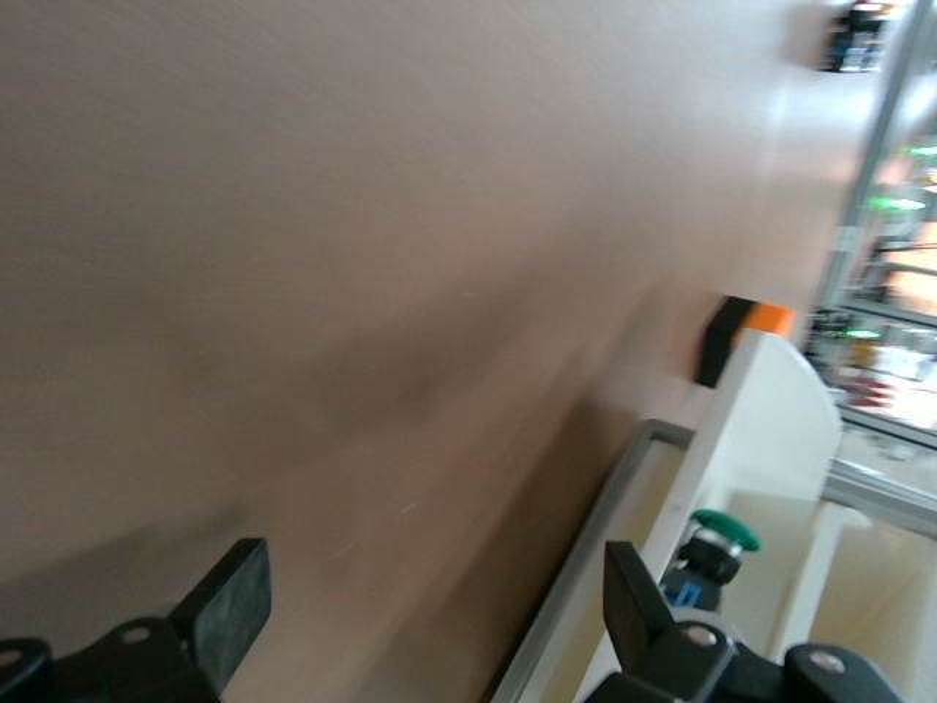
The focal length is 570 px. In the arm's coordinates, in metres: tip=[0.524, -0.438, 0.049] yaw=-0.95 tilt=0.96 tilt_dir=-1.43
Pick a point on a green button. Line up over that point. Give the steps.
Green button: pixel (713, 520)
Where the gripper would land: (310, 492)
Gap right in the image ≈ 0.221 m
Gap up in the image ≈ -0.128 m
Image right, in the arm's axes = (cos(yaw), sin(yaw)) = (cos(-0.95), sin(-0.95)) = (0.582, -0.813)
Image up, in the arm's axes = (-sin(yaw), cos(yaw)) = (0.813, 0.582)
Move = gap right · image right + gap up · image up = 0.221 · (0.582, -0.813) + (-0.128) · (0.813, 0.582) = (0.025, -0.254) m
Target = tip + move = (0.524, -0.438) + (0.025, -0.254) = (0.549, -0.692) m
Distance to move = √(0.025² + (-0.254)²) = 0.255 m
Lined up already (within 0.02 m)? 0.255 ≥ 0.02, so no
